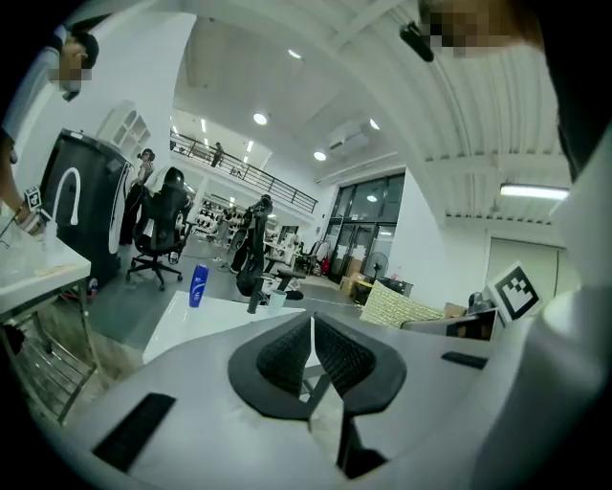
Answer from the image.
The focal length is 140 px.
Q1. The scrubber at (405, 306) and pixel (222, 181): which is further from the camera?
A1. pixel (222, 181)

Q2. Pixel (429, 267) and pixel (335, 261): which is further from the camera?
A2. pixel (335, 261)

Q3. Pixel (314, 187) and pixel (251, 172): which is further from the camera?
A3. pixel (314, 187)

